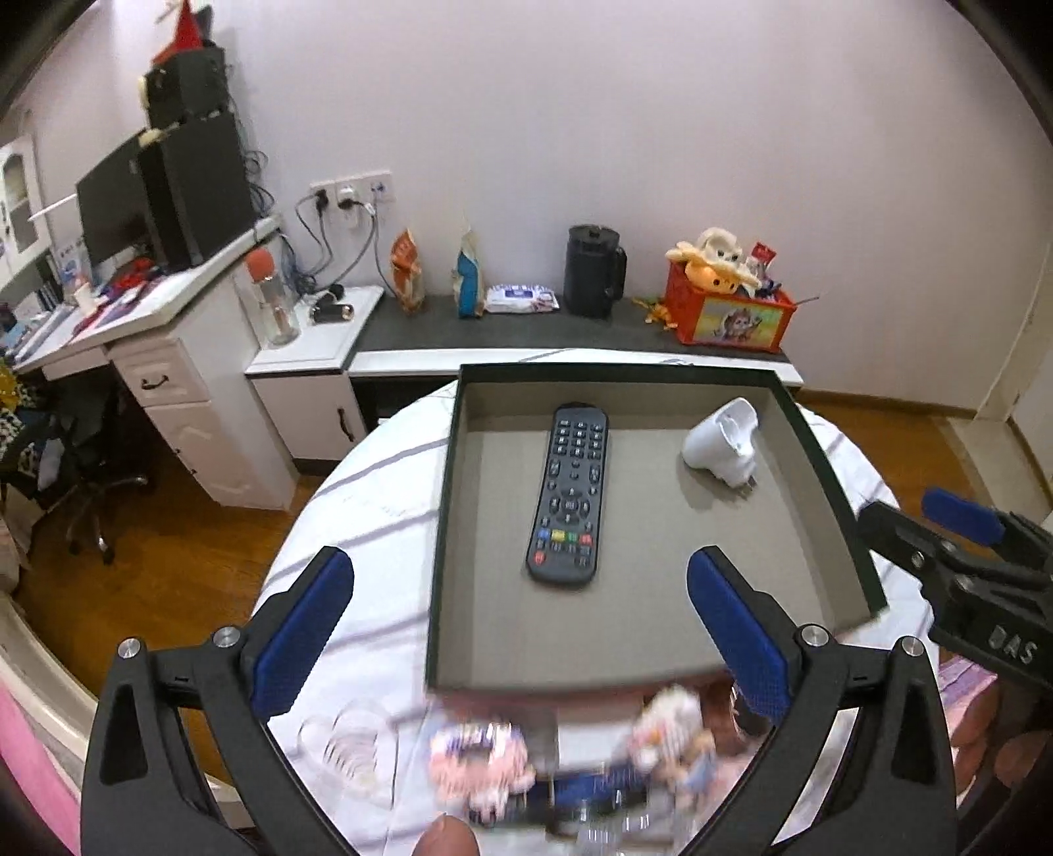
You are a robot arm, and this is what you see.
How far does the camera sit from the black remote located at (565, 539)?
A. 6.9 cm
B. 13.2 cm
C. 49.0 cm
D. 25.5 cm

D.

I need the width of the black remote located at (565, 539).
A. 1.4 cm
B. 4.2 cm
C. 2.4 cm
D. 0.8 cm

B.

